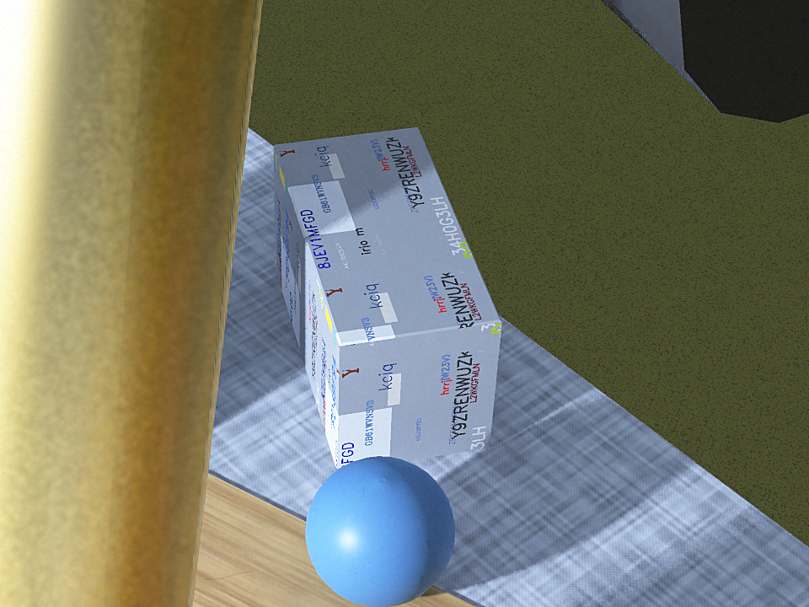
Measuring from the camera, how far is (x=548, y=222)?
1.925m

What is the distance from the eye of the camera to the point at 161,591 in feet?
1.345

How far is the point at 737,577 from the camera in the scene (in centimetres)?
70.8

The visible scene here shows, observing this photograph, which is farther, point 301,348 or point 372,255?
point 301,348

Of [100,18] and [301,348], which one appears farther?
[301,348]

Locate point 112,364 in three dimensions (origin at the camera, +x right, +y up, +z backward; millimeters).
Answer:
(-58, -12, -355)

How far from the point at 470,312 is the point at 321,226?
79 mm

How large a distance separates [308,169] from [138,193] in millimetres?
443

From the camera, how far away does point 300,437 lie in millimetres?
756

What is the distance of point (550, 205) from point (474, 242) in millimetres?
108

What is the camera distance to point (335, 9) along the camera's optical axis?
2217 mm

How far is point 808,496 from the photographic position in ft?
5.401

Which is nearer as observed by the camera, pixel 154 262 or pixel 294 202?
pixel 154 262

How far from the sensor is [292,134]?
2.025 metres

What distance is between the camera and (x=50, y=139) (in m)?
0.321

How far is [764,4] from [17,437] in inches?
6.80

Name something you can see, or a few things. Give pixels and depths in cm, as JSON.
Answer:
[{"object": "ball", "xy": [380, 531], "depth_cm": 65.2}]

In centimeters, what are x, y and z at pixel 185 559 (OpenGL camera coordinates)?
(-5.0, -5.9, -41.4)
